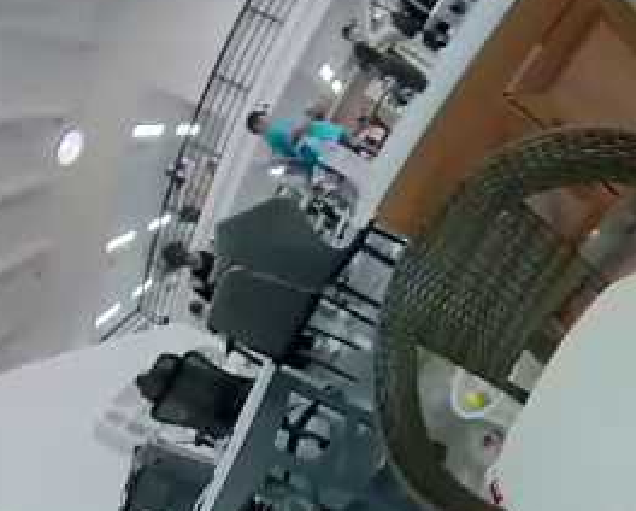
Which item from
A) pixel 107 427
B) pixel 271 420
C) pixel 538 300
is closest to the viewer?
pixel 538 300

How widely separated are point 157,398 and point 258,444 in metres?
1.57

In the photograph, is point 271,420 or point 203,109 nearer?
point 271,420

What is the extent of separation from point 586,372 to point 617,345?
0.06 meters

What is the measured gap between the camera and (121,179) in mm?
7308

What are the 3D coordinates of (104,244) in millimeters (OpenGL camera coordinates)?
(-4401, 429, -7462)

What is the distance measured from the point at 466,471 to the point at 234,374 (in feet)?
5.05

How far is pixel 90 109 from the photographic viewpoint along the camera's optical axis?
656.1 cm

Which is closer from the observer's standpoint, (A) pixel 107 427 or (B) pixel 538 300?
(B) pixel 538 300

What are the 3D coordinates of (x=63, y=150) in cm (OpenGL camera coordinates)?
(-455.7, 214.9, -639.6)

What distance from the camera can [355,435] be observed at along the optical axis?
3.721 feet

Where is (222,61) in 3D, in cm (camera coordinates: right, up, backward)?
(-180.0, 372.5, -709.6)

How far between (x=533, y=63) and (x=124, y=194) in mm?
8130

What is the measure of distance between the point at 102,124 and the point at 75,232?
208.7 cm

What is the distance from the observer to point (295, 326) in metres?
1.75

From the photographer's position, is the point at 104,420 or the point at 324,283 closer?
the point at 324,283

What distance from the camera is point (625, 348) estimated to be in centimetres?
38.7

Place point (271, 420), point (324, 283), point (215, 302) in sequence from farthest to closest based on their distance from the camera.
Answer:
point (215, 302) > point (324, 283) > point (271, 420)

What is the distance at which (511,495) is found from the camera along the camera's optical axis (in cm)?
39.8

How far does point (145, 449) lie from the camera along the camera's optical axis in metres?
2.31

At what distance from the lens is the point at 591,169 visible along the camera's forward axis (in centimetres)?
41.6

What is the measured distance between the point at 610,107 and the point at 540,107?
135mm

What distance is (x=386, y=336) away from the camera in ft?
1.94
